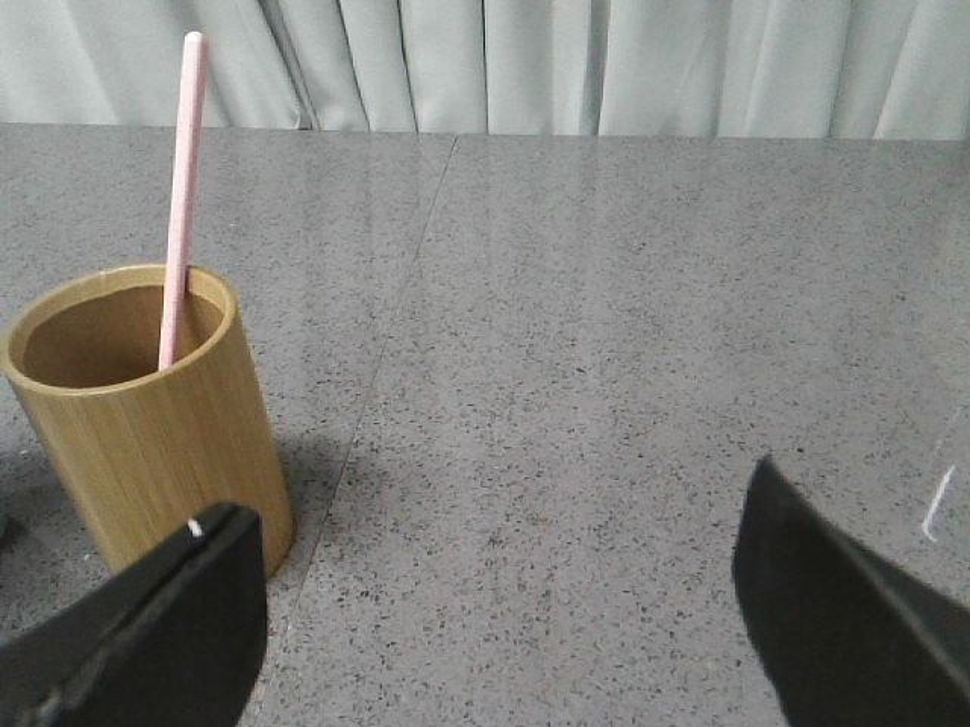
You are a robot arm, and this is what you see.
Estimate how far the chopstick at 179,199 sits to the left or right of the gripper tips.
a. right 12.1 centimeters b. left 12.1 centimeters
b
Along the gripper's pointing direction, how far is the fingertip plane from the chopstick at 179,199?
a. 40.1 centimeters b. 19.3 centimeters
b
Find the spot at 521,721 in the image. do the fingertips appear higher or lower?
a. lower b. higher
b
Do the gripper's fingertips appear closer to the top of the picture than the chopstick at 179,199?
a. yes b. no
b
